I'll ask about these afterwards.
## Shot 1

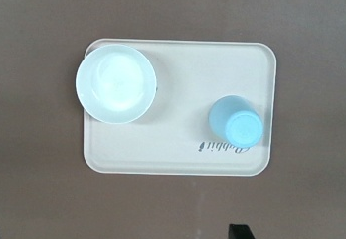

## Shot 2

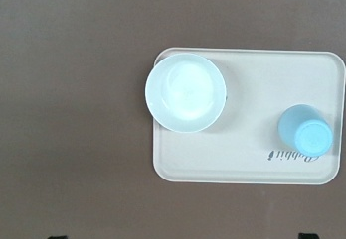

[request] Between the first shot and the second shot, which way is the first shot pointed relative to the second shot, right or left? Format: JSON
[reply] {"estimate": "right"}
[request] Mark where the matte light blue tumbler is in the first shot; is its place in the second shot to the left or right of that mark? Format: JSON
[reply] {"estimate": "right"}
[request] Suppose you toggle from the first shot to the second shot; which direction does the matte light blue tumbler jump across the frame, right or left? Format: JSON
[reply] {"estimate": "right"}
